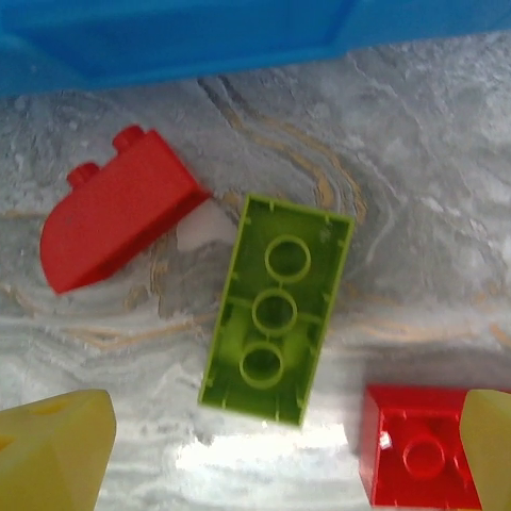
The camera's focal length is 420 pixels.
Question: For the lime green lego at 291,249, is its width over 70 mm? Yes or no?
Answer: no

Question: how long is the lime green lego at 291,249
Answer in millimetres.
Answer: 62 mm

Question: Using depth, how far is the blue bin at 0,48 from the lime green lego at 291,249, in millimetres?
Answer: 83 mm

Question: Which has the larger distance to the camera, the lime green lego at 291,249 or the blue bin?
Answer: the lime green lego

